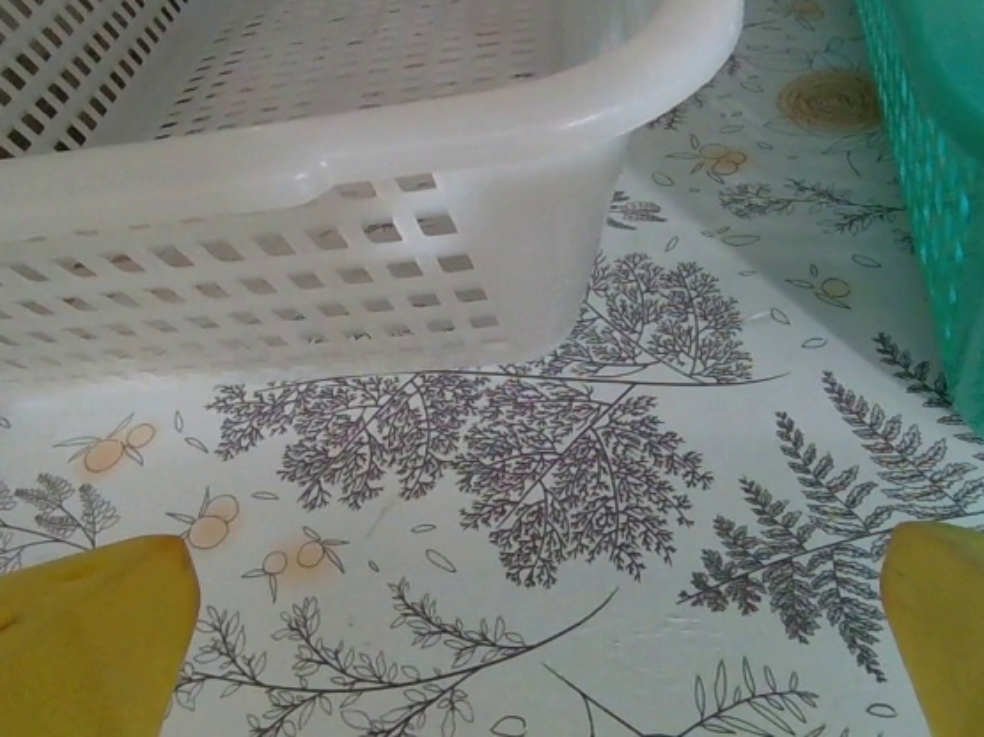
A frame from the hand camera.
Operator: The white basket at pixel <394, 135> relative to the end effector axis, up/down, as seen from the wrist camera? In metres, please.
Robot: Up: 0.053 meters.
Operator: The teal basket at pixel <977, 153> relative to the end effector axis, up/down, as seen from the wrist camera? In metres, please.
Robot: Up: 0.054 meters.
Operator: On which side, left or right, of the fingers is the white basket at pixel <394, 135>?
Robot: Left.
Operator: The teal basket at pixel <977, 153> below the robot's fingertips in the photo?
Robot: No.
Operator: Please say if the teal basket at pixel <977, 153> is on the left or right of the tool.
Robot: Right.
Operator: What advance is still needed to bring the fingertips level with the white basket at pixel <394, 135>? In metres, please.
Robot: About 0.024 meters.
